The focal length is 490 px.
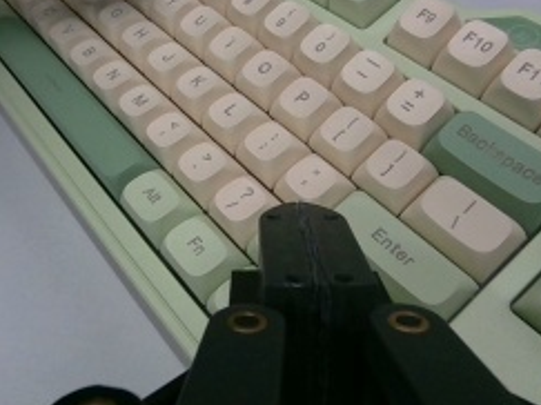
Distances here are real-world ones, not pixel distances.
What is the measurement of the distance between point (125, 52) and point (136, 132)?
42mm

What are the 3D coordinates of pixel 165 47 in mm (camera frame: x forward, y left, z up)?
(179, 39, 57)

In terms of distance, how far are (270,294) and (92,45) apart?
6.01 inches

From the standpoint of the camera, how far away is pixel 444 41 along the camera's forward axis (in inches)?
6.03

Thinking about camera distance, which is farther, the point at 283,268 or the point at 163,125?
the point at 163,125

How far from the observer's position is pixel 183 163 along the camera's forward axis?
150mm

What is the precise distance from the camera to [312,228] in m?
0.093

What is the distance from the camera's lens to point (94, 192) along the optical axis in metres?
0.157

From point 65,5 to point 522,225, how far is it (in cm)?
19.8

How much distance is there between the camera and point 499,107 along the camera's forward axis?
143mm

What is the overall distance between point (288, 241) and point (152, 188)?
73 millimetres

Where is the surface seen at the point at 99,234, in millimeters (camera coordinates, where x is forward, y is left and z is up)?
(152, 55, -10)

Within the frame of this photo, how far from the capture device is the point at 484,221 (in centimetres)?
12.4

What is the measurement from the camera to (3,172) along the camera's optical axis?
7.82 inches

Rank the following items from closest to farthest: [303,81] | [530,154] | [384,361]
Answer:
[384,361] → [530,154] → [303,81]

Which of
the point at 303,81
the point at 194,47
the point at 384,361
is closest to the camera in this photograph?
the point at 384,361

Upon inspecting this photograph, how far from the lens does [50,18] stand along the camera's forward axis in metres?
0.200

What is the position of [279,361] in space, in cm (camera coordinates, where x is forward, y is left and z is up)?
(6.0, -0.1, -2.0)

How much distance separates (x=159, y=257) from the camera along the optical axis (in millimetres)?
142

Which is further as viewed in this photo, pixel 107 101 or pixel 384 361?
pixel 107 101

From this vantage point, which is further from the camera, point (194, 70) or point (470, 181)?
point (194, 70)

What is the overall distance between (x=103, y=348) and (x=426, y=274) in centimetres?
10.2

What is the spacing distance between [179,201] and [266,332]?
8.5cm
